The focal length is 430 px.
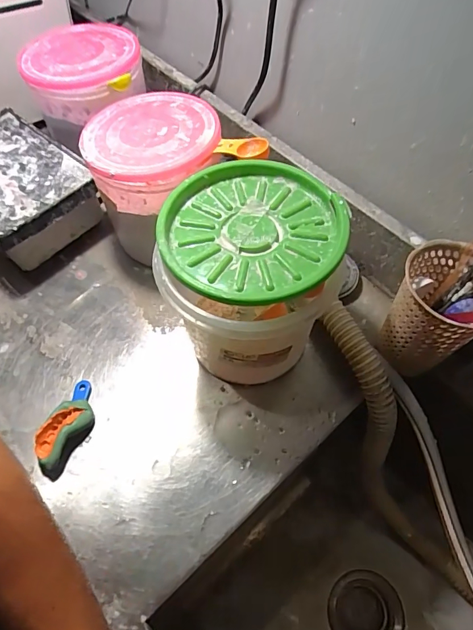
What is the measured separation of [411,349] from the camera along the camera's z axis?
1.491 feet

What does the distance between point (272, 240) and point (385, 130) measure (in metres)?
0.19

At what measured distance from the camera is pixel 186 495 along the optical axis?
44.3 centimetres

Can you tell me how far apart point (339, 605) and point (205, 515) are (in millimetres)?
369

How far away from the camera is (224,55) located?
575mm

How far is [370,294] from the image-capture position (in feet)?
1.88

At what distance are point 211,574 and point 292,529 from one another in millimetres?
144

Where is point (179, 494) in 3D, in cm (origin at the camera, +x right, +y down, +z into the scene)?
(-5.8, 18.5, 44.5)

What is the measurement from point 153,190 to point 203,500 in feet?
1.07

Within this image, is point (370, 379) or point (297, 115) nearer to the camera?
point (370, 379)

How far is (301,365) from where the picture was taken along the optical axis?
515mm

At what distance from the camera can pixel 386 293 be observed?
56.3 centimetres

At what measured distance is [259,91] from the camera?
1.855 ft

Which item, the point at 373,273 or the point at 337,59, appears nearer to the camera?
the point at 337,59

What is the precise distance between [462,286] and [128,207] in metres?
0.37

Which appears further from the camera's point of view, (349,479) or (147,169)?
(349,479)

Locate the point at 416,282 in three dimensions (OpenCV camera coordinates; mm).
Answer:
(183, -33, 439)

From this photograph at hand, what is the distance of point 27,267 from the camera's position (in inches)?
22.18

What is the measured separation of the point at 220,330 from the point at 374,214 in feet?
0.85

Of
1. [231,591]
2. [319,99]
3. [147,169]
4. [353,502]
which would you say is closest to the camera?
[147,169]

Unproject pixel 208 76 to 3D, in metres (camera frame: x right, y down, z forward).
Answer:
(-0.040, -0.339, 0.612)

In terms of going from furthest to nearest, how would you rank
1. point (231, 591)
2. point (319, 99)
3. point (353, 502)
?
point (353, 502) → point (231, 591) → point (319, 99)

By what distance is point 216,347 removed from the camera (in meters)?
0.43
